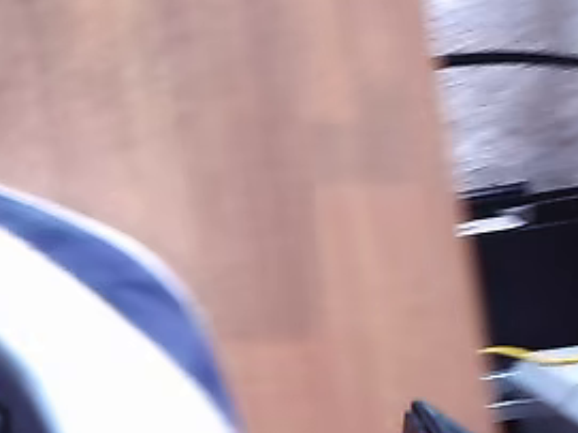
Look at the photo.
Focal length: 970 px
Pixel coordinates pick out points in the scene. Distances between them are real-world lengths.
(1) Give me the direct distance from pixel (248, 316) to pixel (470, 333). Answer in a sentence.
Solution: A straight line from pixel (248, 316) to pixel (470, 333) would be 48 mm long.
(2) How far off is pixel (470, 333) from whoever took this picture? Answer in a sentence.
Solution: Measured from the camera, pixel (470, 333) is 214 mm away.
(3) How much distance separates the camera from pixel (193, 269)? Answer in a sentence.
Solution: Pixel (193, 269) has a depth from the camera of 205 mm.
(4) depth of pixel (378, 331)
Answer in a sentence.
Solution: The distance from the camera to pixel (378, 331) is 211 mm.
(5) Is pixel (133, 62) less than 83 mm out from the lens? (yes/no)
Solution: No
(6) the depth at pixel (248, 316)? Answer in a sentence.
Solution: From the viewpoint of this photo, pixel (248, 316) is 207 mm away.
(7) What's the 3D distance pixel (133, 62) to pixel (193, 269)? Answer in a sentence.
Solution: The direct distance between pixel (133, 62) and pixel (193, 269) works out to 45 mm.
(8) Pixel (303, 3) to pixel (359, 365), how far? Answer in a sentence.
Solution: Between pixel (303, 3) and pixel (359, 365), the distance is 78 mm.
